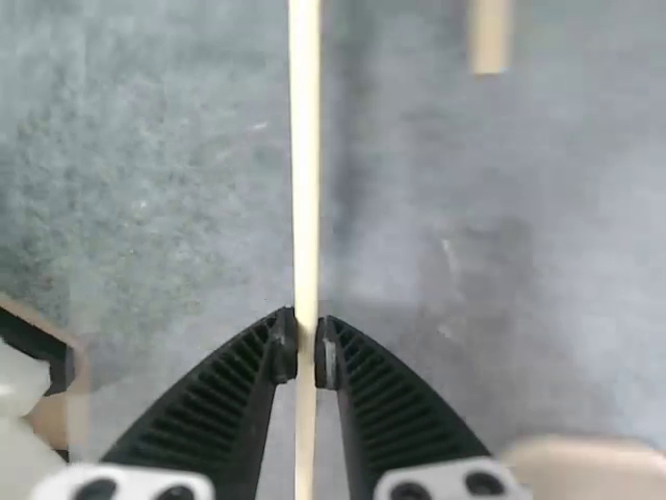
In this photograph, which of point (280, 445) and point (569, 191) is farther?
point (280, 445)

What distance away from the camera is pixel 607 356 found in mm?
162

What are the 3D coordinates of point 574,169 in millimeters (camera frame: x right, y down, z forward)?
(65, -23, 132)

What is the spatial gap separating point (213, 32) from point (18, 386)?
0.120 meters

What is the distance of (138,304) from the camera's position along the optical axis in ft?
0.499

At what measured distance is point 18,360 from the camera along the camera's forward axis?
0.147m

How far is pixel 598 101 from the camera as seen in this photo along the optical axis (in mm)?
123

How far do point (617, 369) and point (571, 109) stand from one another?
0.312 ft

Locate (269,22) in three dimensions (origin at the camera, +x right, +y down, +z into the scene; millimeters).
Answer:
(-18, -56, 115)

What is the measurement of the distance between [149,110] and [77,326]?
0.078m

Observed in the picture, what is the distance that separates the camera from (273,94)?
12.3 centimetres

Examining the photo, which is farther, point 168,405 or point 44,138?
point 44,138

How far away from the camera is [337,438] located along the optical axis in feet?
0.590

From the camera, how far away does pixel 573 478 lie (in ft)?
0.587

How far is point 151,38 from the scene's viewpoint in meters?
0.116

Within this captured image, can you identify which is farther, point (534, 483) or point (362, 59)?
point (534, 483)

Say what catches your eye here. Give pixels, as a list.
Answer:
- chopstick (304, 156)
